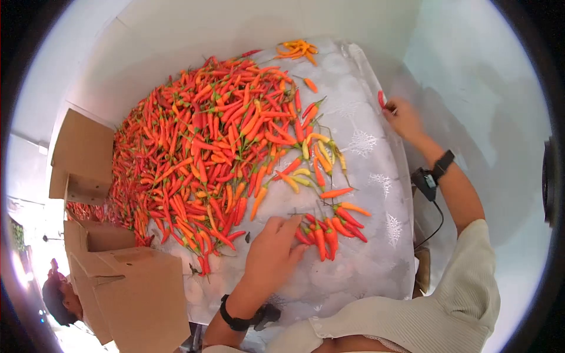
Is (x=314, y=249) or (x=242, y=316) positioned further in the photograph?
(x=314, y=249)

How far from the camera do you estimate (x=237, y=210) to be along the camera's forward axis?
34.1 cm

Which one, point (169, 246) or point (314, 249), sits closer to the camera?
point (314, 249)

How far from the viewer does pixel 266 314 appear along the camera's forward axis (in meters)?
0.269

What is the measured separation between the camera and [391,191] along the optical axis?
0.946 ft

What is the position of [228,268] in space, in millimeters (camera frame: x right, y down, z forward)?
(-112, 180, 335)

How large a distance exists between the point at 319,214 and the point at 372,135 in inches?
7.18

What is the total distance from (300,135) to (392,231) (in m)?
0.251

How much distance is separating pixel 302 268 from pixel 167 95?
510 mm

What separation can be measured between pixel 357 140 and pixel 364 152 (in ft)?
0.090

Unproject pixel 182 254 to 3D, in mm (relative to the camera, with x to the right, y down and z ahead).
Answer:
(-236, 172, 356)

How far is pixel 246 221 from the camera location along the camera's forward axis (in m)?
0.343

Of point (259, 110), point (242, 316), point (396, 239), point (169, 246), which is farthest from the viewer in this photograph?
point (169, 246)

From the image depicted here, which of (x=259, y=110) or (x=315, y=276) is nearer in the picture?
(x=315, y=276)

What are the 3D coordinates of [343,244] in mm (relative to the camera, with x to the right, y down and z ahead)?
(108, 109, 292)

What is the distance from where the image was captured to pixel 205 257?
13.55 inches

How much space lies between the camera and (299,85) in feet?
1.204

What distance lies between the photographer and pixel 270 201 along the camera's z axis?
33.8 cm

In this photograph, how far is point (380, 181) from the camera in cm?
29.5

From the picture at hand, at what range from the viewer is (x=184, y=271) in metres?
0.350

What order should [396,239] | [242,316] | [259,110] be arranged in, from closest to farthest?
[242,316] → [396,239] → [259,110]

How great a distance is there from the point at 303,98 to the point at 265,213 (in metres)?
0.251

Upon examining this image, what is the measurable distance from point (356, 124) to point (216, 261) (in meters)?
0.401
